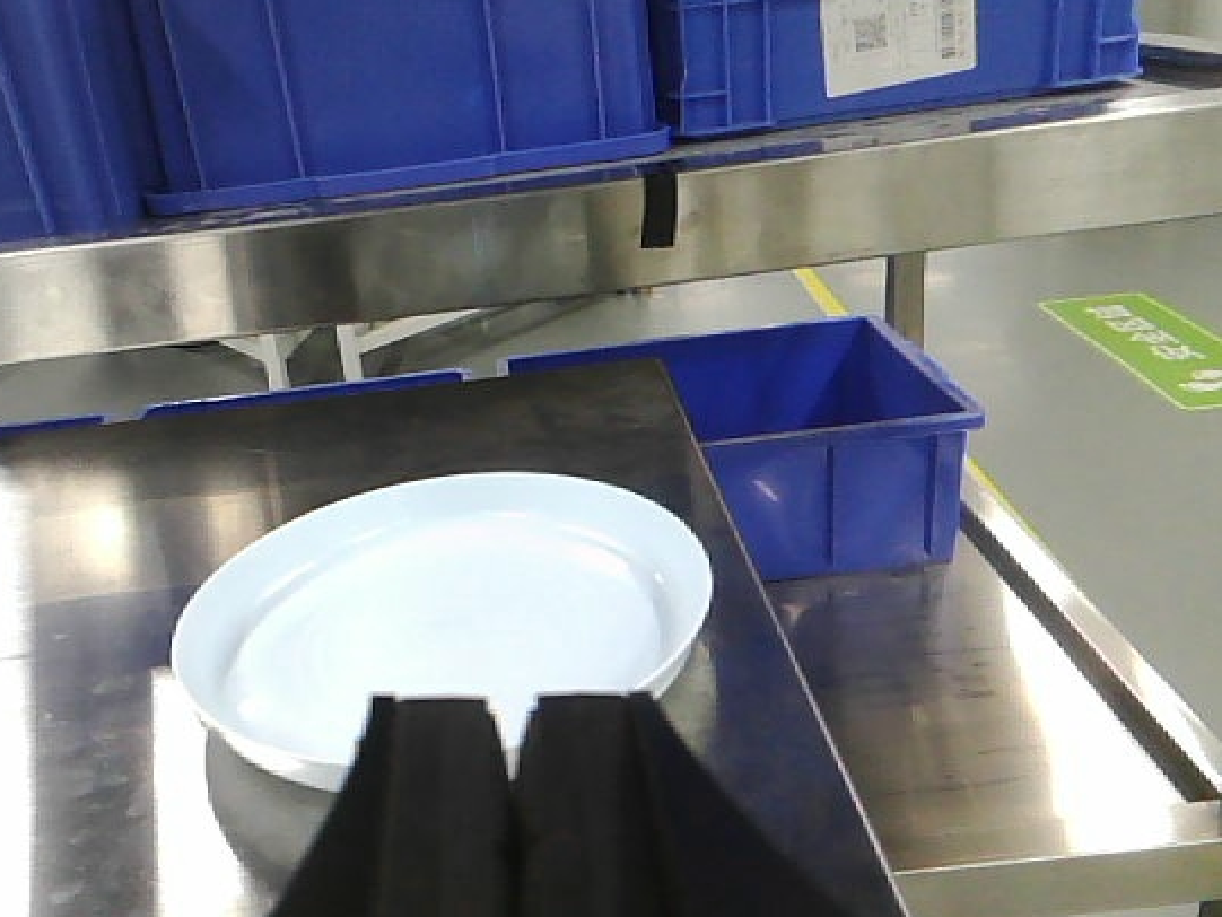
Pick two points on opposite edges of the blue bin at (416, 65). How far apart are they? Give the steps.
Physical span ≈ 31.4 cm
Edges: (149, 88), (647, 47)
Apparent span = √((647 - 149)² + (88 - 47)²) = 500 px
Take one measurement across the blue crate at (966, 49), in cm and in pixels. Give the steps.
Physical span ≈ 28.8 cm
Edges: (656, 49), (1137, 49)
Apparent span = 1137 - 656 = 481 px
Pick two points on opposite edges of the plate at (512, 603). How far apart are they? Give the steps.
Physical span ≈ 18.0 cm
Edges: (177, 676), (707, 562)
Apparent span = √((707 - 177)² + (676 - 562)²) = 542 px
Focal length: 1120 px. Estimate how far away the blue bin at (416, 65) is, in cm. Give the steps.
Depth = focal length × physical span / apparent span = 1120 × 31.4 / 500 = 70.3 cm
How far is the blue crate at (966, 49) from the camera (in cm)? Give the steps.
Depth = focal length × physical span / apparent span = 1120 × 28.8 / 481 = 67.1 cm
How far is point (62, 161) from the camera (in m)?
0.646
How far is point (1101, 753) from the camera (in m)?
0.899
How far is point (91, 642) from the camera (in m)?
0.425
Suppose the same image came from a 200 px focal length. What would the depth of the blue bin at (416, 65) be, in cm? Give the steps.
Depth = focal length × physical span / apparent span = 200 × 31.4 / 500 = 12.6 cm
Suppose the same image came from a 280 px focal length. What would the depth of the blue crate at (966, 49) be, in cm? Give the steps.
Depth = focal length × physical span / apparent span = 280 × 28.8 / 481 = 16.8 cm
